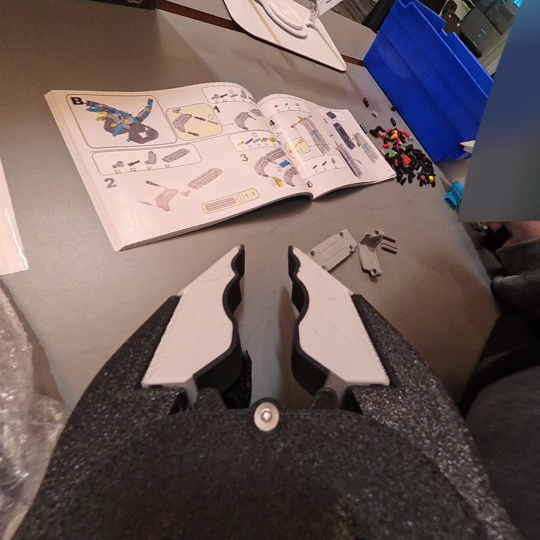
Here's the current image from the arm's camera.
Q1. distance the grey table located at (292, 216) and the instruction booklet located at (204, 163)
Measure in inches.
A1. 3.5

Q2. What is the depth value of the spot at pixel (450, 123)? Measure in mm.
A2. 393

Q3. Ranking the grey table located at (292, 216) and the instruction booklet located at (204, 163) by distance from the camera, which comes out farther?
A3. grey table

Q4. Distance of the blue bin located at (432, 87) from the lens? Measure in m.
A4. 0.396

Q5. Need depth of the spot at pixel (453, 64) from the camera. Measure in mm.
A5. 364

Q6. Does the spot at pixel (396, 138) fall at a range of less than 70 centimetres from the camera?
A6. yes

